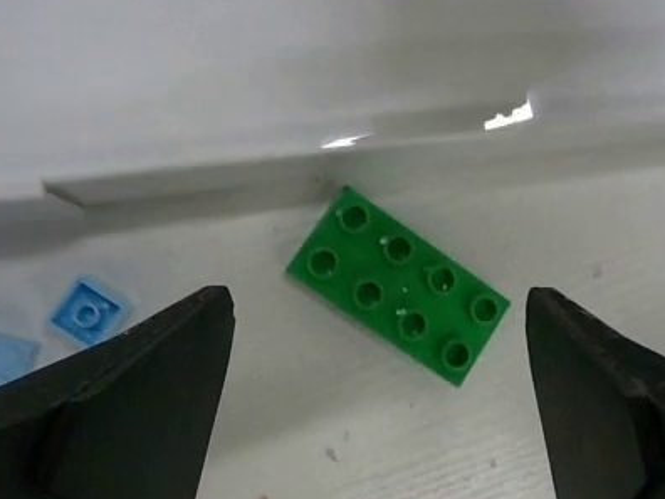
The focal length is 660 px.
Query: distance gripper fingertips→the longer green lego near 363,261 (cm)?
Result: ~4.6 cm
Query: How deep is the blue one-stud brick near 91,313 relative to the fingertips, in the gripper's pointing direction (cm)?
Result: ~1.4 cm
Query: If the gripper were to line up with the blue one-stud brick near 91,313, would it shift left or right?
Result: Left
